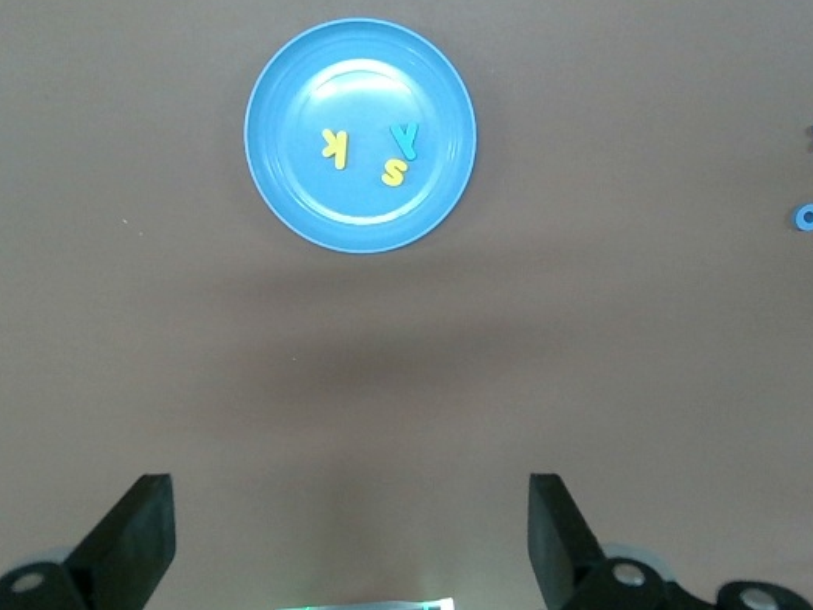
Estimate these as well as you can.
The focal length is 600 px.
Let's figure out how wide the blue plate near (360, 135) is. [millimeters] The blue plate near (360, 135) has a width of 198 millimeters.
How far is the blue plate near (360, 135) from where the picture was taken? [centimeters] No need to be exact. The blue plate near (360, 135) is at a depth of 53 centimeters.
